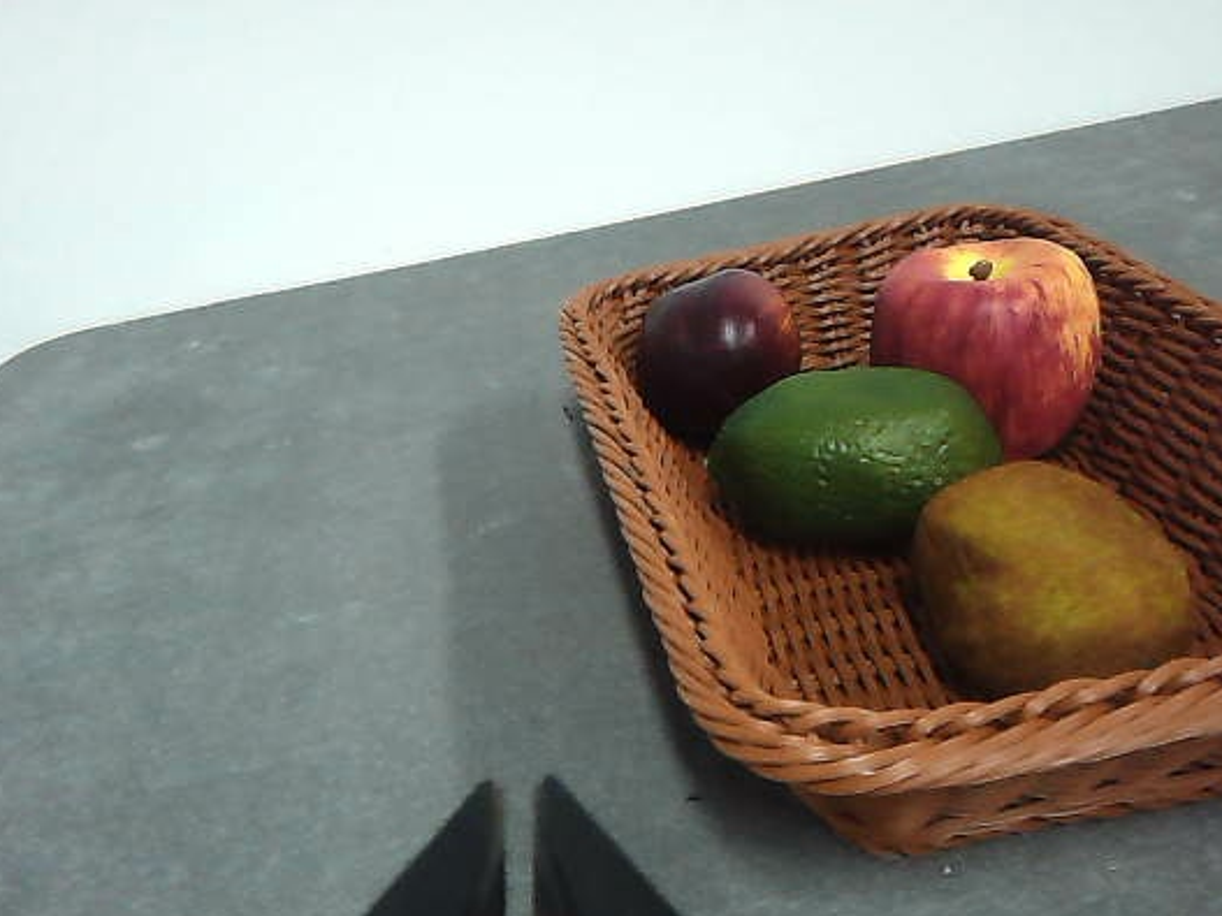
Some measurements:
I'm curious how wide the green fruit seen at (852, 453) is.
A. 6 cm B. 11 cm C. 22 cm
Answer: A. 6 cm
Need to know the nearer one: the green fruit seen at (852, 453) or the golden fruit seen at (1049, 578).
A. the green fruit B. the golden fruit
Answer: B. the golden fruit
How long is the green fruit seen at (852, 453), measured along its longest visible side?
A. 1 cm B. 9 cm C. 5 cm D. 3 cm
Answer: B. 9 cm
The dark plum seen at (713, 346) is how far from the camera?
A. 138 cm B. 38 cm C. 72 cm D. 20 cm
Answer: B. 38 cm
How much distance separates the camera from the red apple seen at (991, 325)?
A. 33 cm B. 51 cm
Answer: A. 33 cm
